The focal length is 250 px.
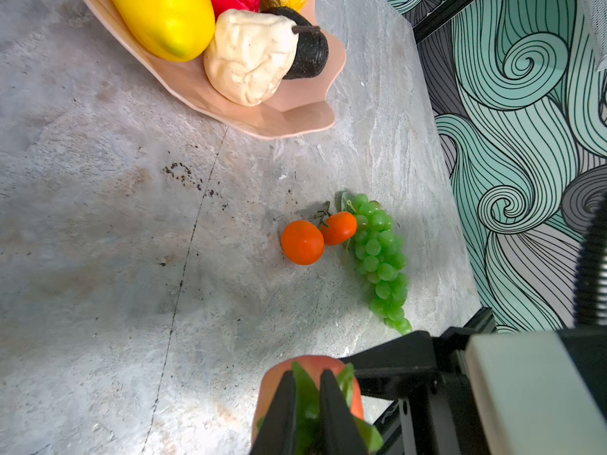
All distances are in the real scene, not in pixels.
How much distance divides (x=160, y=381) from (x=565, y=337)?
0.21 metres

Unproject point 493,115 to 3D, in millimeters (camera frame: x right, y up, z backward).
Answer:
(466, 256, -627)

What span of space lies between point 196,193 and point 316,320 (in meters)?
0.17

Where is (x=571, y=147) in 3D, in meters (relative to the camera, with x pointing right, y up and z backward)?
(0.565, 0.158, -0.534)

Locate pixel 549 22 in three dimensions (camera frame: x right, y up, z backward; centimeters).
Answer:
(52.2, 40.5, -54.6)

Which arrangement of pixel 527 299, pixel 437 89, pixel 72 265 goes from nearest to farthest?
pixel 72 265 → pixel 527 299 → pixel 437 89

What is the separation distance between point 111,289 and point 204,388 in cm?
9.5

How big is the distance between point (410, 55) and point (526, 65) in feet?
0.83

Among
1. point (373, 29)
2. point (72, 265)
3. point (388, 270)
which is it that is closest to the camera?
point (72, 265)

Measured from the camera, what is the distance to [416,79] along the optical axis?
621 mm

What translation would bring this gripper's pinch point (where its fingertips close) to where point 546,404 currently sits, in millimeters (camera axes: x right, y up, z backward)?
(57, 14, 34)

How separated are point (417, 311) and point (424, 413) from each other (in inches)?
11.27

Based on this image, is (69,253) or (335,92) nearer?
(69,253)

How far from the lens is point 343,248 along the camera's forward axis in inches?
12.87

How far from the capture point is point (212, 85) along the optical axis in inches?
9.22

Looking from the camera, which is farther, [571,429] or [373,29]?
[373,29]

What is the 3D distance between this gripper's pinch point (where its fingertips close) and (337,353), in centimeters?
21.1

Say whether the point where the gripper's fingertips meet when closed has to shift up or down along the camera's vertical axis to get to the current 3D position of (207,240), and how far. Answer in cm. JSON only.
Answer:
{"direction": "up", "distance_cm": 4.2}

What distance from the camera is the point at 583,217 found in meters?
0.53

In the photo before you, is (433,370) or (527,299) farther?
(527,299)

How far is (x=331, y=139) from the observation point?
35.8cm

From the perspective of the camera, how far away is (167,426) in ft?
0.57

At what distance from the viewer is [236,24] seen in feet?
0.64

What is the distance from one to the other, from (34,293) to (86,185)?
0.223 feet

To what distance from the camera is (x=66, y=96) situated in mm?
178

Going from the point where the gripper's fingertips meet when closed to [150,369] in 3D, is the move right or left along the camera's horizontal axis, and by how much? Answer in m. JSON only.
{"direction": "left", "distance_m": 0.105}

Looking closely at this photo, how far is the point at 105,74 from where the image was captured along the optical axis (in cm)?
19.5
